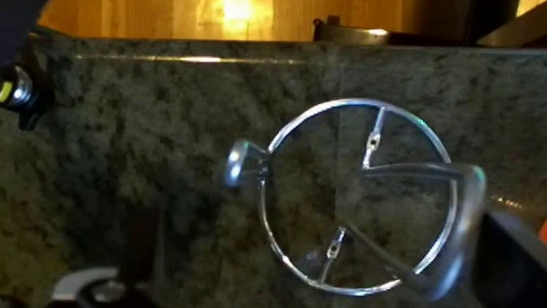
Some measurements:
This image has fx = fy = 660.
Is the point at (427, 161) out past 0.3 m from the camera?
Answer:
Yes.
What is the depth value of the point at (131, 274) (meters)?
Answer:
Around 0.124 m.
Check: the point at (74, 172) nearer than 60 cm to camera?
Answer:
Yes.
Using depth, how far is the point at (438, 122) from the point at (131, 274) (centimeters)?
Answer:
roughly 34.7 cm
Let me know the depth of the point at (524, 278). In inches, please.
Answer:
The depth is 5.7 in.
